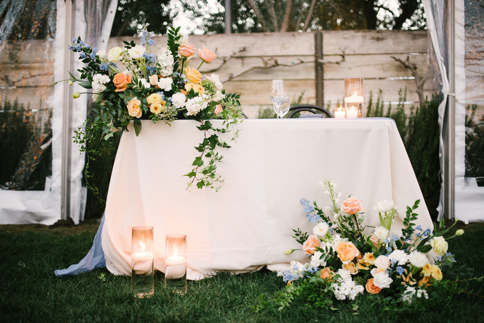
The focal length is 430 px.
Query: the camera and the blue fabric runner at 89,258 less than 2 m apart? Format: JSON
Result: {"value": false}
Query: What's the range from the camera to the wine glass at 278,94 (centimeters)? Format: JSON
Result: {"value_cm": 240.8}
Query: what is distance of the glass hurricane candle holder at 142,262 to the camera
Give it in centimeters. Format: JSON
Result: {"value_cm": 208.9}
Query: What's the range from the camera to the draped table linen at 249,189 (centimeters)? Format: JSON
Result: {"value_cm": 229.3}
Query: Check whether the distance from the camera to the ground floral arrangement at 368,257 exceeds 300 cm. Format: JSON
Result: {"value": false}
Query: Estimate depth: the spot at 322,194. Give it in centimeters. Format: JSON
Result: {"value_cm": 231.2}
